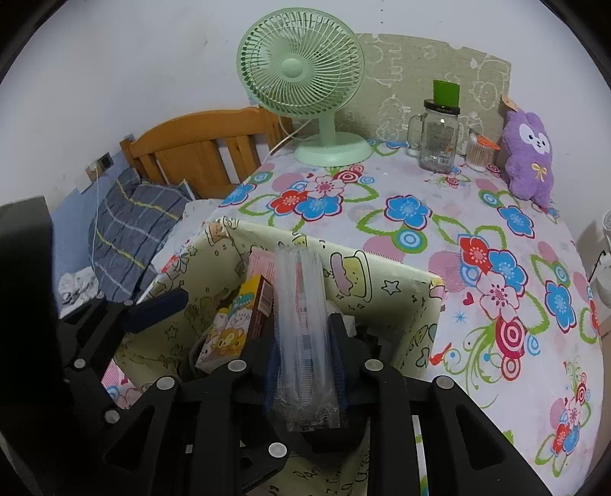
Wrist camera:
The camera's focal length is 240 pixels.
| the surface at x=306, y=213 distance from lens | 353 mm |
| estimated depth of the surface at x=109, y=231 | 731 mm |
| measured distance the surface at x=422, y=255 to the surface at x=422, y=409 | 237 mm |
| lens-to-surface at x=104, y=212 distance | 764 mm |
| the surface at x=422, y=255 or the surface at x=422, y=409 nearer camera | the surface at x=422, y=409 |
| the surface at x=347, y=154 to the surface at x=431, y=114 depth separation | 119 mm |
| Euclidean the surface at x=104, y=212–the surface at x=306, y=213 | 1002 mm |
